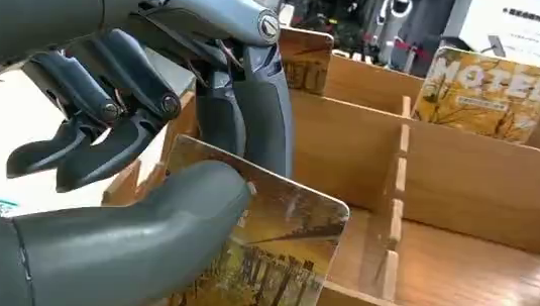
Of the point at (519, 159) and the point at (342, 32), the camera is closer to the point at (519, 159).
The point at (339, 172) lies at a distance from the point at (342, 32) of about 78 in.
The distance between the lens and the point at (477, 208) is 8 in.
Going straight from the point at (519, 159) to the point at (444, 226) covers 2 in.
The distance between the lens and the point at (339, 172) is 8 in.
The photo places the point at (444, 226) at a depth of 8 in.
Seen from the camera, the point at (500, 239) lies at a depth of 8 in.
